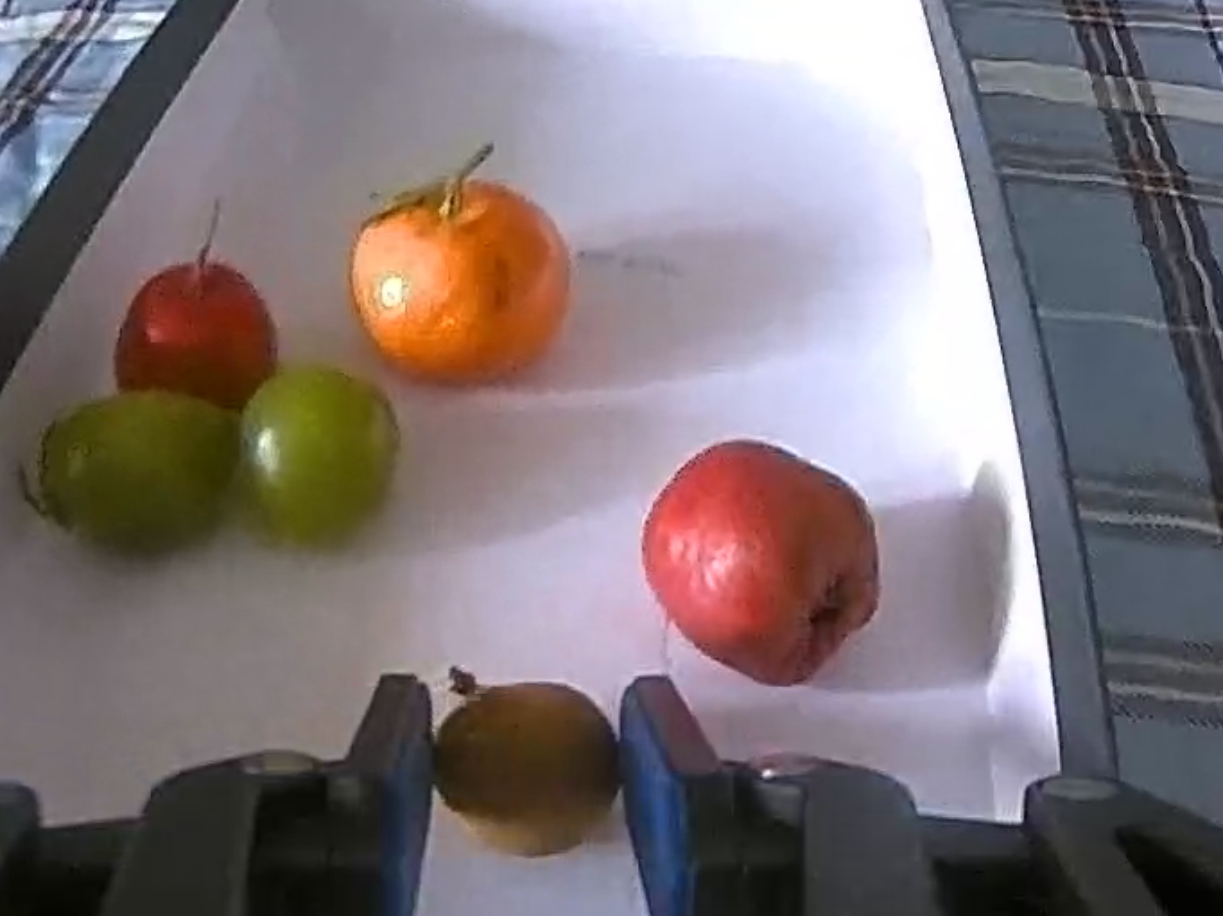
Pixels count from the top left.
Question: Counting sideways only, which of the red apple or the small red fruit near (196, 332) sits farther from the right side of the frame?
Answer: the small red fruit

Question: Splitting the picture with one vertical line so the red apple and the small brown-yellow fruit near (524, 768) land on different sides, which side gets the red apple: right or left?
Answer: right

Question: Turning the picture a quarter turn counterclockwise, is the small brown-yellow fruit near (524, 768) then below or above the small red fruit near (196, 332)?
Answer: above

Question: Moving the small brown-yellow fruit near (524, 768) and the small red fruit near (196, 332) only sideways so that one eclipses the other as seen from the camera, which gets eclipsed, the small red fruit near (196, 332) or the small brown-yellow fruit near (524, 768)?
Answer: the small red fruit

